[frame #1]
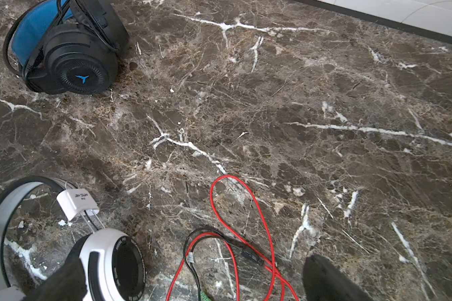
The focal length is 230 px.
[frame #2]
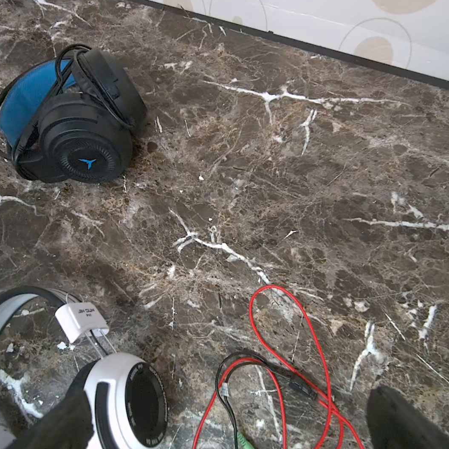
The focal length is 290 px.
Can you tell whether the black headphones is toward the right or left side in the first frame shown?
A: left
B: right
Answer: A: left
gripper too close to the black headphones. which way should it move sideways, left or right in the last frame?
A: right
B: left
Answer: A: right
